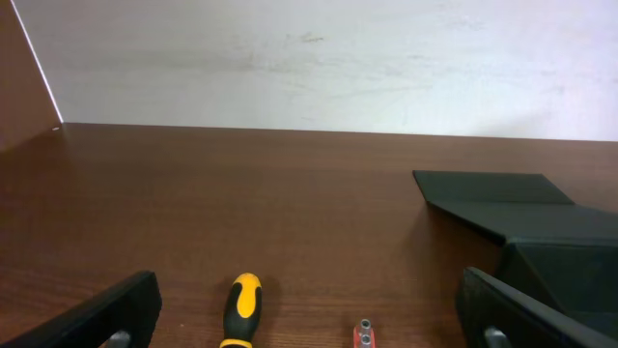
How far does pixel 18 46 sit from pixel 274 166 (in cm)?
51.6

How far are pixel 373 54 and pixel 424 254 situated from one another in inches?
14.37

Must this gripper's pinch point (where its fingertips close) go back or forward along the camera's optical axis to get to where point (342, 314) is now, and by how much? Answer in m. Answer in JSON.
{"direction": "forward", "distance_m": 0.182}

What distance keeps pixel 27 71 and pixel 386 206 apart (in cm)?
68.3

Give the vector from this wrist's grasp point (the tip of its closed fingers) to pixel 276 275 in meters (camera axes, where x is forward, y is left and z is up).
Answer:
(0.219, 0.033, -0.067)

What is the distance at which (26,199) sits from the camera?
0.417 metres

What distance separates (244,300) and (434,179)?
341mm

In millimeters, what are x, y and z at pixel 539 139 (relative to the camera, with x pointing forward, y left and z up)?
(611, -451, 69)

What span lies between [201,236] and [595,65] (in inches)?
27.60

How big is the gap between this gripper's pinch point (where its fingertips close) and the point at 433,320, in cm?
23.0

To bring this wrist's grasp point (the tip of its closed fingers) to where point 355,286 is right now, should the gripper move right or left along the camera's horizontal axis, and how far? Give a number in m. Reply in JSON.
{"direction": "right", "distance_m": 0.045}

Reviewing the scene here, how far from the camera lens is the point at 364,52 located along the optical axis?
55.0cm

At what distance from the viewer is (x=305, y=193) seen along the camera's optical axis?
0.440m

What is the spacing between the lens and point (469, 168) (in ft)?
1.661

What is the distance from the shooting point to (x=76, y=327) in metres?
0.063

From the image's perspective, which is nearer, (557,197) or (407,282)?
(407,282)

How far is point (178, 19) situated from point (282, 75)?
20.1 centimetres

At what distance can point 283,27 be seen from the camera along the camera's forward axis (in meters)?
0.537

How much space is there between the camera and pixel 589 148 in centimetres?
58.0

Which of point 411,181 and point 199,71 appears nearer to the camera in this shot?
point 411,181

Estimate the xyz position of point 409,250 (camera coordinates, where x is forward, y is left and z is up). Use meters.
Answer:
(0.348, -0.111, -0.084)

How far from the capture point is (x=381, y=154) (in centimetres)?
54.6

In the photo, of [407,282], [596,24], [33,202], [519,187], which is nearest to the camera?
[407,282]

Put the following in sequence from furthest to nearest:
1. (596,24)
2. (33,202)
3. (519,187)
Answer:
(596,24) → (519,187) → (33,202)

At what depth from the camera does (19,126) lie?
0.564 m

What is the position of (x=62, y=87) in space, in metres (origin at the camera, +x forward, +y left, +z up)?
(0.612, 0.489, 0.172)

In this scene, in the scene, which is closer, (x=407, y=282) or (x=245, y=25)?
(x=407, y=282)
